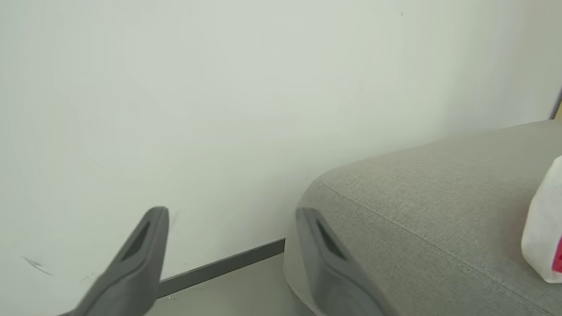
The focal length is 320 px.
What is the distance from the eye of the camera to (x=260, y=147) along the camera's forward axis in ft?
2.49

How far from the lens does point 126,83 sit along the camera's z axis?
54.4 cm

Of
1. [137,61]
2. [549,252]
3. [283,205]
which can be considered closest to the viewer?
[549,252]

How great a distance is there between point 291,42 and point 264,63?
7.6cm

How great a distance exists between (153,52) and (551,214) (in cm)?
58.9

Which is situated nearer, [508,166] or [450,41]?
[508,166]

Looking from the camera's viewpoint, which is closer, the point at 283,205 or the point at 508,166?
the point at 508,166

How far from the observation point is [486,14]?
110.6 cm

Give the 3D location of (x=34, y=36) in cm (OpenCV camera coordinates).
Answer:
(-36.3, -18.3, 44.7)

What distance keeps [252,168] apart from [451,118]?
809mm

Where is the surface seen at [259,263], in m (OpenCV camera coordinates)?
(-0.059, 0.293, 0.871)

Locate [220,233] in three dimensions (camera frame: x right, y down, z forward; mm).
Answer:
(-148, 184, 767)

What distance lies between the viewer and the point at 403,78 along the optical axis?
977mm

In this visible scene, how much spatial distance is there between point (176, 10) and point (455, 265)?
22.19 inches

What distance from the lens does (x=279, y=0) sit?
26.14 inches

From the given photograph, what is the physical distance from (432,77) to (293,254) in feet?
2.50

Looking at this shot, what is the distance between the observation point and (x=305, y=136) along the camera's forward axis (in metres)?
0.83

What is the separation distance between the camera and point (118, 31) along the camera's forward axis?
1.689ft

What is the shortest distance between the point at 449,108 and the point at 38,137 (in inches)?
47.18

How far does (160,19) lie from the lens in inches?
21.56

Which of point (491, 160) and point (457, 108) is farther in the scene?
point (457, 108)

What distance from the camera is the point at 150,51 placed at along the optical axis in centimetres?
55.3

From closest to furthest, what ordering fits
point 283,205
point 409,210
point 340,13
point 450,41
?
1. point 409,210
2. point 340,13
3. point 283,205
4. point 450,41
